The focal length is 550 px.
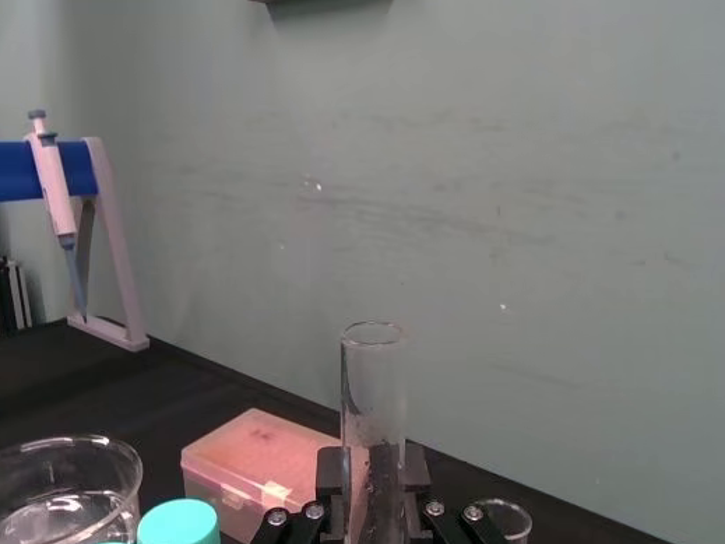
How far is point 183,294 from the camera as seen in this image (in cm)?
116.5

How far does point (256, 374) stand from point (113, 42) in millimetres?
758

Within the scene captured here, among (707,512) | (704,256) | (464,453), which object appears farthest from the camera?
(464,453)

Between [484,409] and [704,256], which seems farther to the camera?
[484,409]

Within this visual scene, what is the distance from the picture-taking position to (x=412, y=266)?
32.35 inches

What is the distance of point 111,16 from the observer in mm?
1119

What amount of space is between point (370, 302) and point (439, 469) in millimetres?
416

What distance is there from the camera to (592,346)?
69.3 centimetres

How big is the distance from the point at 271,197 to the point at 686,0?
642 millimetres

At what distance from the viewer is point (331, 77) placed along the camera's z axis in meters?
0.834

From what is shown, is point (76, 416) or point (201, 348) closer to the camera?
point (76, 416)

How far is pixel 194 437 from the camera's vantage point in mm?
520

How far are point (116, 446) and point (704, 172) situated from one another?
61.1cm

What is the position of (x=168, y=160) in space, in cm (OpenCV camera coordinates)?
(-39.7, -22.9, 110.5)

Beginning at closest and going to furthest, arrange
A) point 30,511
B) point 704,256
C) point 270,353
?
point 30,511 < point 704,256 < point 270,353

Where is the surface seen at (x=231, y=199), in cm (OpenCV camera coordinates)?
(-24.6, -13.6, 101.9)

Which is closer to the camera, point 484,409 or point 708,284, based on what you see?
point 708,284

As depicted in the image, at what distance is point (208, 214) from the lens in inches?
41.94

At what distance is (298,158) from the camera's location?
2.971 ft

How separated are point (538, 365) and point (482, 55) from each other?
40.8cm

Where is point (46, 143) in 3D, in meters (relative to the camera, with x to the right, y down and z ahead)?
(-0.362, -0.147, 0.610)

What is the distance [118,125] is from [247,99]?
0.414m

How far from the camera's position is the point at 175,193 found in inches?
43.73
